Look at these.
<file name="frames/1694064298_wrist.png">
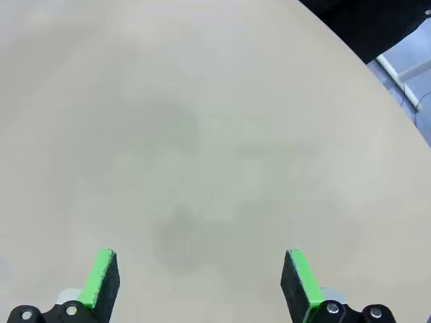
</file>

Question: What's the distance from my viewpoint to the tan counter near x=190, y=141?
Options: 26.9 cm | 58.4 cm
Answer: 26.9 cm

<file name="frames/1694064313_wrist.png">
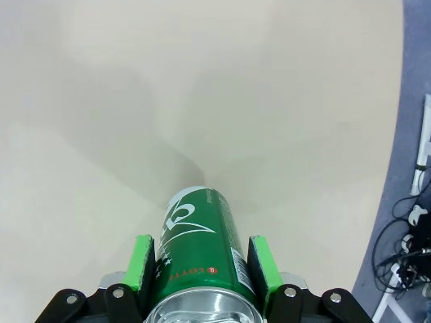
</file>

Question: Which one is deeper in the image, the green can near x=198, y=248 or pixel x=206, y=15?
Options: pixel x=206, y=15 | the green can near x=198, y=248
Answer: pixel x=206, y=15

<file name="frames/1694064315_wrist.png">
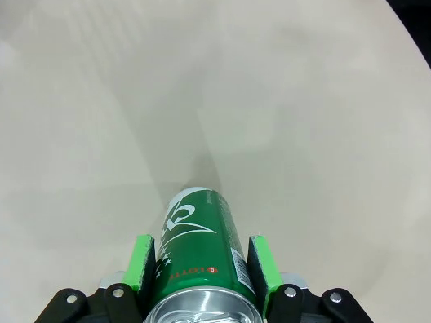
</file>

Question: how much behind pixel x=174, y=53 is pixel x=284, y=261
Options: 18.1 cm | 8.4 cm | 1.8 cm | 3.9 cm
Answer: 3.9 cm

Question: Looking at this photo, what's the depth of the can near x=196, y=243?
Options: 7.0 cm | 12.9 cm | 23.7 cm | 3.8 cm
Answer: 12.9 cm

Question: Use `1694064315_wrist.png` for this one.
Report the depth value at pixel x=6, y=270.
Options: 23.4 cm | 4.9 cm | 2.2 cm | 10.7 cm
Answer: 23.4 cm

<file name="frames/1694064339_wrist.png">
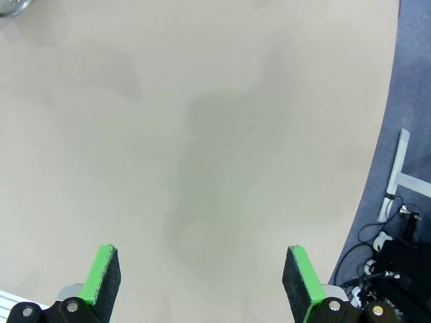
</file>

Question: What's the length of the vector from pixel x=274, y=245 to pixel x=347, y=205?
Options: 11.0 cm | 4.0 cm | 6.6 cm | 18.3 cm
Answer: 11.0 cm

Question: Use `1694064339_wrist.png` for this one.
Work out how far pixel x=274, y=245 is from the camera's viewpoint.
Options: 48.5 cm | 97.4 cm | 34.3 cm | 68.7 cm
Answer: 34.3 cm

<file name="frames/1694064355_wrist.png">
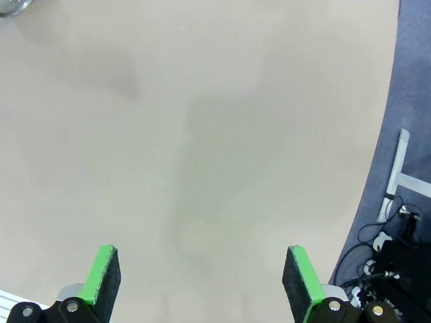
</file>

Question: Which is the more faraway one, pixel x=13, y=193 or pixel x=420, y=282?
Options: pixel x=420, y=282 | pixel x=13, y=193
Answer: pixel x=420, y=282

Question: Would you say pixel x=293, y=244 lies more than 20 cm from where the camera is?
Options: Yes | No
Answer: Yes

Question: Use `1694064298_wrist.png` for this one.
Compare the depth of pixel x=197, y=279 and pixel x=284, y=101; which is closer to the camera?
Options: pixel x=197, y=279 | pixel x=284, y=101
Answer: pixel x=197, y=279

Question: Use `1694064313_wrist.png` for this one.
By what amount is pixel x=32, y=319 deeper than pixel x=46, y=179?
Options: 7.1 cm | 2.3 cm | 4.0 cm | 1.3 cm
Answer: 4.0 cm

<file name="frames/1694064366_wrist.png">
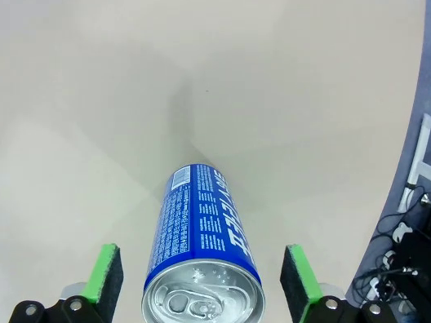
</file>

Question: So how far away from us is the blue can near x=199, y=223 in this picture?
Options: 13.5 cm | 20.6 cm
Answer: 13.5 cm

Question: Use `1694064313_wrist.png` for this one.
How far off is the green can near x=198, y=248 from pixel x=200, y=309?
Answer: 3.0 cm.

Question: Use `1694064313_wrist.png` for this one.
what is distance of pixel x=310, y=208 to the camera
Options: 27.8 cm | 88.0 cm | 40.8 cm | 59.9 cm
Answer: 27.8 cm

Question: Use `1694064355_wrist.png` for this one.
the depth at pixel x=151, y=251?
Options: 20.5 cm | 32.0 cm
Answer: 32.0 cm

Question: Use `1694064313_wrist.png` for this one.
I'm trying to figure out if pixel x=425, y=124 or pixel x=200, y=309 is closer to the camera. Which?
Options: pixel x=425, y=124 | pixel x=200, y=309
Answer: pixel x=200, y=309

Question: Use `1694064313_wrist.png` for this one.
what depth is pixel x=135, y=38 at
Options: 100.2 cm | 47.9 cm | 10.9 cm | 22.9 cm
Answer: 22.9 cm

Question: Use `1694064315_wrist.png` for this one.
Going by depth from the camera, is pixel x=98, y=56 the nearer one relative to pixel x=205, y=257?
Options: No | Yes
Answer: No

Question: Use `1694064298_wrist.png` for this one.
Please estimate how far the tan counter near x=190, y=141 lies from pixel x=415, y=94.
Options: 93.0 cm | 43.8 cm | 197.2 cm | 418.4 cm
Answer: 197.2 cm

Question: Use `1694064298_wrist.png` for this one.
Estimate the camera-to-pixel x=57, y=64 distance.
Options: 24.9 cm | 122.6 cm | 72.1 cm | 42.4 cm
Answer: 24.9 cm

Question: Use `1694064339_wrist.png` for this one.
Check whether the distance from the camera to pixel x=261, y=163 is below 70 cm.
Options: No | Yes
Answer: Yes

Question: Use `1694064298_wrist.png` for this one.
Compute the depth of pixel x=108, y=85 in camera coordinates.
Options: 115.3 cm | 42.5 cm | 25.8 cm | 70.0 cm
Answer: 25.8 cm

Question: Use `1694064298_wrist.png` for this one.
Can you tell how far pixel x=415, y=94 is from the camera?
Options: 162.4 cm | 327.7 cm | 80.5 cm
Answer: 162.4 cm

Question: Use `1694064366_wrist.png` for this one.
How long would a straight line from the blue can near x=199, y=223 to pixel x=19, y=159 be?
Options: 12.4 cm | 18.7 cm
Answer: 18.7 cm

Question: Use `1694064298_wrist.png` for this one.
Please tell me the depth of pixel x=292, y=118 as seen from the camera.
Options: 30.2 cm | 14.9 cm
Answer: 30.2 cm

